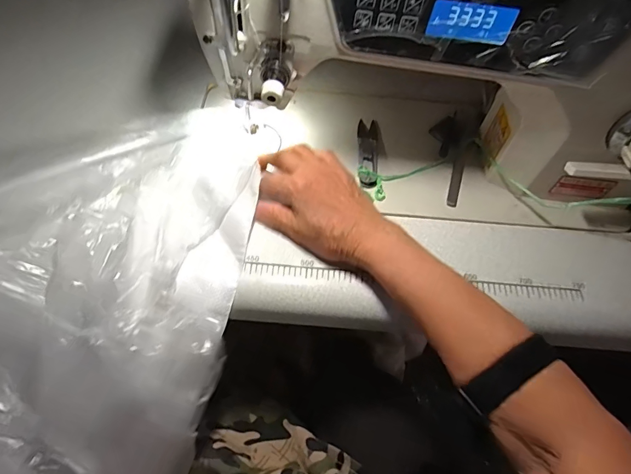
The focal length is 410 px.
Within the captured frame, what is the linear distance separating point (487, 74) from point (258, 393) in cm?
41.6

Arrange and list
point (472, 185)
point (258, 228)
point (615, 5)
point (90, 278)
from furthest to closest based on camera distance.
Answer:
point (472, 185), point (258, 228), point (90, 278), point (615, 5)

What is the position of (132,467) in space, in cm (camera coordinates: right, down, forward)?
(-14.9, 18.6, 32.8)

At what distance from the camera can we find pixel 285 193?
364 mm

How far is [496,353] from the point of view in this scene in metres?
0.280

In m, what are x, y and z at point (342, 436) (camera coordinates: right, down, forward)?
(0.030, 0.231, 0.475)

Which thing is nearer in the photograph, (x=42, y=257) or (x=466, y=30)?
(x=466, y=30)

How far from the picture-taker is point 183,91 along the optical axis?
490 mm

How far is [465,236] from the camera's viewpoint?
0.397 m

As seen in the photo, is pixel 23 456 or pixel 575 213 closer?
pixel 23 456

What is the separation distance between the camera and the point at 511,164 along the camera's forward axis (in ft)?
1.331

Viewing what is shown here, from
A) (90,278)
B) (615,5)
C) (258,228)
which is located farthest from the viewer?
(258,228)

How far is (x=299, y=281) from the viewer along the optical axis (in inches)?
14.25

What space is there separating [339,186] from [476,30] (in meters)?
0.155

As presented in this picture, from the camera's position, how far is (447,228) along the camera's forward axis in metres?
0.402

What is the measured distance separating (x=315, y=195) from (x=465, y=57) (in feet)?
0.505

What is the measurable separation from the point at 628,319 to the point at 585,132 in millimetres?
169

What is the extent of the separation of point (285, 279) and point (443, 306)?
13.4 centimetres

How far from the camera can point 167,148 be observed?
38.8 centimetres

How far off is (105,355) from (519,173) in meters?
0.399

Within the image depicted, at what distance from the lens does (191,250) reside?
367 mm

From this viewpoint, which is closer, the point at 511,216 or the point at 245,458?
the point at 511,216

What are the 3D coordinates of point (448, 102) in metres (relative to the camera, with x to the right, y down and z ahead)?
(0.166, -0.168, 0.516)
